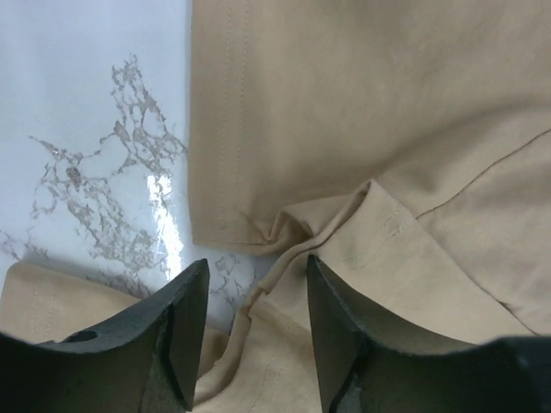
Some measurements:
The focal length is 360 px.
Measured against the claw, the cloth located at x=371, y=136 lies right.
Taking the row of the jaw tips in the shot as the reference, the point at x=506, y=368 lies below it.
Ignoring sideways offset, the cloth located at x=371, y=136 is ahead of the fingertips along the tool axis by 5 cm.
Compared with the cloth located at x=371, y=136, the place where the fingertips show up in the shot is lower.
